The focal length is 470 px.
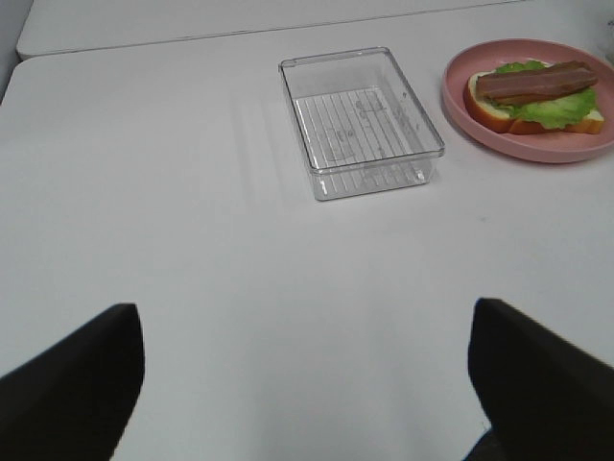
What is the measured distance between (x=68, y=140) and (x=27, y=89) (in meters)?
0.13

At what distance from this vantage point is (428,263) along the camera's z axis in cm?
42.6

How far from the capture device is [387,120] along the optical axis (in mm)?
556

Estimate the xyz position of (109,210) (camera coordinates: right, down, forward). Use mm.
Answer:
(-193, 1, 471)

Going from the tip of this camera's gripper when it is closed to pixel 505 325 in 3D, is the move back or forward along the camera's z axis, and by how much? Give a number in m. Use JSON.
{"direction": "back", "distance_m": 0.018}

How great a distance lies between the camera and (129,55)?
654 millimetres

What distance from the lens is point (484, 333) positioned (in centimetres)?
11.2

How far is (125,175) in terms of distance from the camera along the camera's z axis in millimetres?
503

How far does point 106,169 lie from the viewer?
0.51 m

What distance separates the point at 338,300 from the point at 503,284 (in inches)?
5.64

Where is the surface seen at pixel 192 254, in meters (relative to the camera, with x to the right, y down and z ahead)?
(-0.104, 0.042, 0.435)

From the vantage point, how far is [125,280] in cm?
41.7

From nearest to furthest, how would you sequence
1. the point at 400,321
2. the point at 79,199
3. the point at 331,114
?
the point at 400,321, the point at 79,199, the point at 331,114

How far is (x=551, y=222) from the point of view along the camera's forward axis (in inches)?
17.90

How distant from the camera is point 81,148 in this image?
20.91 inches

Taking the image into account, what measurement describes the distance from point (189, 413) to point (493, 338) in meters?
0.29

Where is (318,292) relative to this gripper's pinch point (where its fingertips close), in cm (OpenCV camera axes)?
(1.1, 4.0, 28.6)

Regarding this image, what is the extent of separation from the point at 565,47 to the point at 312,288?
1.480 ft

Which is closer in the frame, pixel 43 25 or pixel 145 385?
pixel 145 385

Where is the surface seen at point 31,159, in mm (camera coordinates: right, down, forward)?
(-298, -54, 521)

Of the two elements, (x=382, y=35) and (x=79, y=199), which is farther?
(x=382, y=35)

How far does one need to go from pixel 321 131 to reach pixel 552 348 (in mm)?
469

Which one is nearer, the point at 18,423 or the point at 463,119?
the point at 18,423

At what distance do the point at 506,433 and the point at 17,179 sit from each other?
53.2 cm

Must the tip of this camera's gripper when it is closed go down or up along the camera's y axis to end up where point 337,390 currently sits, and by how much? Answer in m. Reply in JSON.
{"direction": "down", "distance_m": 0.102}

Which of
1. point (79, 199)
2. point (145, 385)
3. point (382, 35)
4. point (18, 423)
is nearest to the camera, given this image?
point (18, 423)

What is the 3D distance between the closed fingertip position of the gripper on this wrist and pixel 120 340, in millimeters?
44
